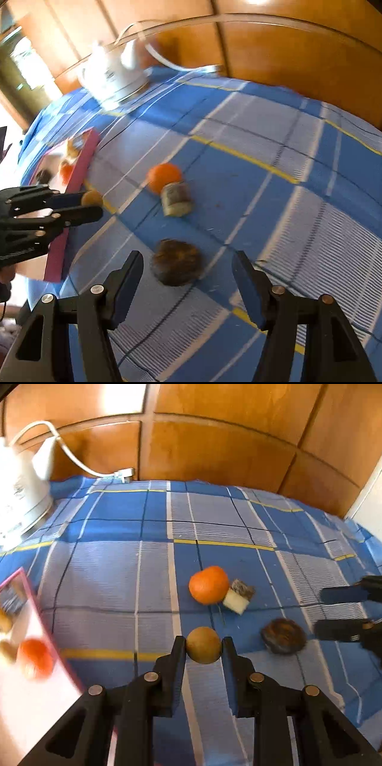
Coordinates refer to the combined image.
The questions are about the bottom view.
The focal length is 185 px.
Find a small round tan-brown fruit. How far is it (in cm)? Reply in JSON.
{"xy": [203, 644], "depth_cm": 10.9}
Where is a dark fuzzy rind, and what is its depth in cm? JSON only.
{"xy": [238, 596], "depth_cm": 18.3}
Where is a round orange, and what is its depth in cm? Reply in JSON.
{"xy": [208, 584], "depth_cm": 17.8}
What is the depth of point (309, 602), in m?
0.240
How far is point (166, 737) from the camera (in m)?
0.114
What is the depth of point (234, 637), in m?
0.187
